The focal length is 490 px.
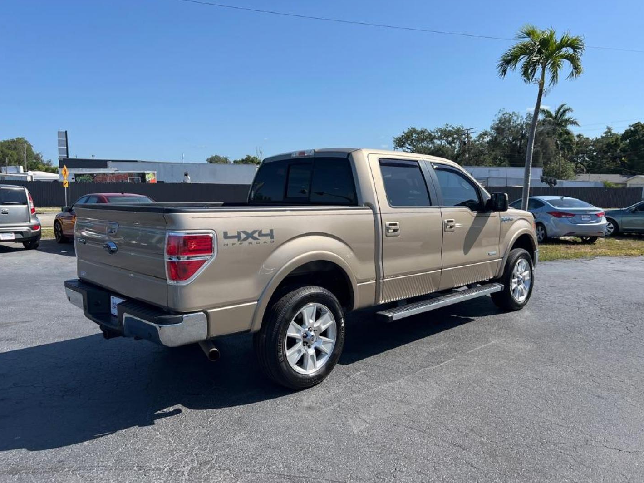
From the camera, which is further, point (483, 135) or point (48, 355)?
point (483, 135)

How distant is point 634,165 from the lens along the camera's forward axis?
78.4m

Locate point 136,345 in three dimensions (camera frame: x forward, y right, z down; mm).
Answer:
(5166, -1953, 1094)

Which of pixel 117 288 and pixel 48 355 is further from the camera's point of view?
pixel 48 355

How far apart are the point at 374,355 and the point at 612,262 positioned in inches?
353

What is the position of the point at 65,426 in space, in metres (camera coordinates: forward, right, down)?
(3.43, -1.80, 1.30)

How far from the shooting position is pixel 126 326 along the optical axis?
142 inches

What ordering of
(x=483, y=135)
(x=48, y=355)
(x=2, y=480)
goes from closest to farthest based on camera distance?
(x=2, y=480) → (x=48, y=355) → (x=483, y=135)

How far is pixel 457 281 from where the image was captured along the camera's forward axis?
563 cm

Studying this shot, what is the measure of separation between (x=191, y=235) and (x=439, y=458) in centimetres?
215

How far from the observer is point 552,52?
14.7 meters

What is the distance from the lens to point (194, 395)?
3968 mm

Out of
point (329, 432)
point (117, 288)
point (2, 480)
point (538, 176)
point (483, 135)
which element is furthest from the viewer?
point (483, 135)

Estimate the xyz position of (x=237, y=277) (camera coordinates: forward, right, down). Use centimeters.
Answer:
(354, -61, 26)

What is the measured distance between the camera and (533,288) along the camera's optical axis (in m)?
7.71

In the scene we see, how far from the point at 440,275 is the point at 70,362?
384 cm

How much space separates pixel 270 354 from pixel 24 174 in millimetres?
64347

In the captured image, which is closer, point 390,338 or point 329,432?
point 329,432

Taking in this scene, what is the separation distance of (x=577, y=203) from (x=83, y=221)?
1395 cm

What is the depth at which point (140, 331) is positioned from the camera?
3.46 metres

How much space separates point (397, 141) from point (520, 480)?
67.6 m

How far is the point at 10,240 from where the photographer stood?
12.1 m

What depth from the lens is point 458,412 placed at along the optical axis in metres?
3.68
